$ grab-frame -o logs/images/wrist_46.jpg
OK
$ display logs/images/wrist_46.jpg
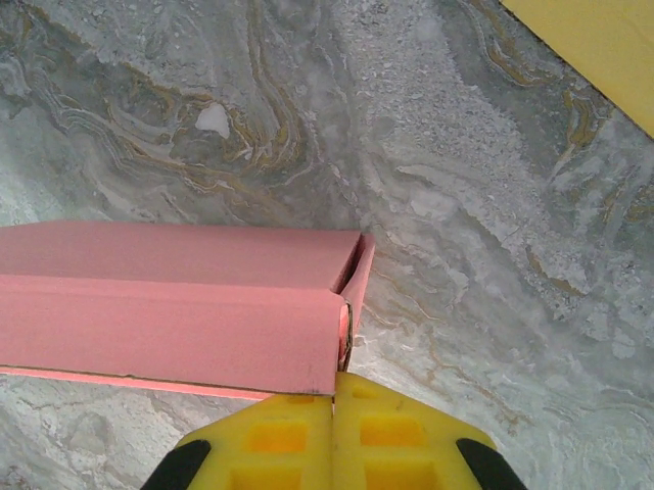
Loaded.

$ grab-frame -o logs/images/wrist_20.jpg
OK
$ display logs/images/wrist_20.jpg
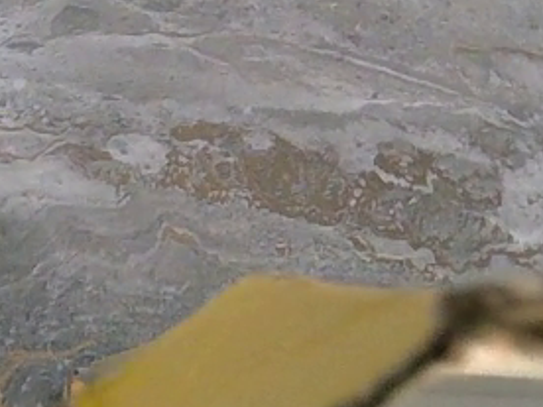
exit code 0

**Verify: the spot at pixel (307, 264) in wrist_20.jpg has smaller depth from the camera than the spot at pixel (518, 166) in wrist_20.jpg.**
Yes.

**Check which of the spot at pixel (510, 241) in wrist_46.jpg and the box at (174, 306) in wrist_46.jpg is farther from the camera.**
The spot at pixel (510, 241) in wrist_46.jpg.

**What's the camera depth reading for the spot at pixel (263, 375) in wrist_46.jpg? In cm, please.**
Approx. 9.2cm.

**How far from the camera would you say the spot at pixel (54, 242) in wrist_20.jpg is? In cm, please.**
Approx. 19.4cm.

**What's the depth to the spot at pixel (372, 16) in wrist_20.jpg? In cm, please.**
Approx. 28.7cm.

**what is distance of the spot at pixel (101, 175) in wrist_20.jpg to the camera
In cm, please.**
Approx. 20.9cm.

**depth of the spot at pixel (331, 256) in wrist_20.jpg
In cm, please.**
Approx. 23.1cm.

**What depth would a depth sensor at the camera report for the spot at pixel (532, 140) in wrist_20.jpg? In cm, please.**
Approx. 29.3cm.

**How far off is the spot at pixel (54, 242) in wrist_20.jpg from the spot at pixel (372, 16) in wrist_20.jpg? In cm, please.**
Approx. 15.3cm.

